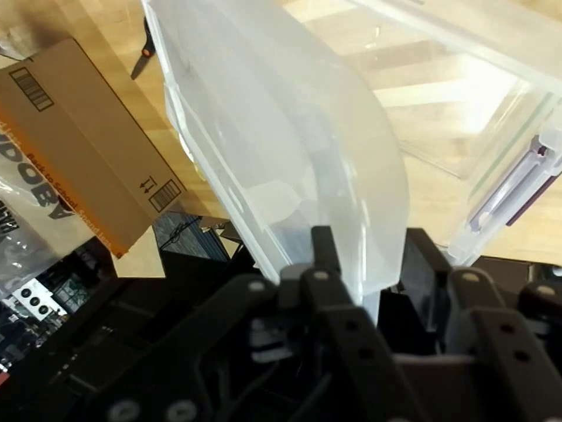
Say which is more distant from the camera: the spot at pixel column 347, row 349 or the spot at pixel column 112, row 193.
The spot at pixel column 112, row 193, by depth.

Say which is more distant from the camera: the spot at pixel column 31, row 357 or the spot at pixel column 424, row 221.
The spot at pixel column 31, row 357, by depth.

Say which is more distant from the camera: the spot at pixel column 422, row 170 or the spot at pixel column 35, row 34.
The spot at pixel column 35, row 34, by depth.

